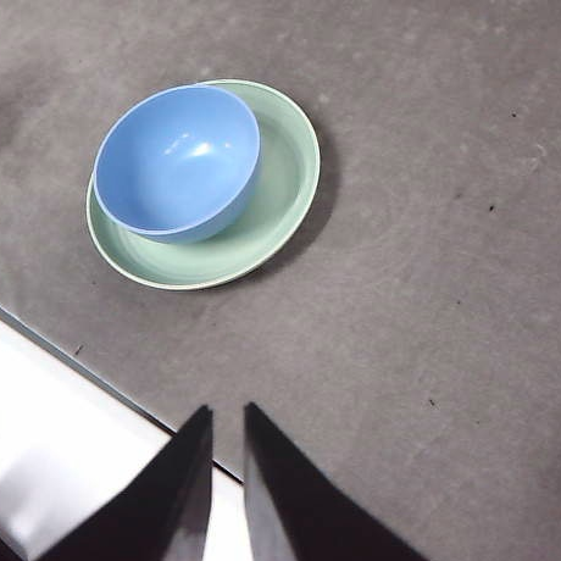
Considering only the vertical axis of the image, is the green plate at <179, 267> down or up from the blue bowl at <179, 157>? Down.
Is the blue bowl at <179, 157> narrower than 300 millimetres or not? Yes.
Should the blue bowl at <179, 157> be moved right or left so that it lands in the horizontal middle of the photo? Right.
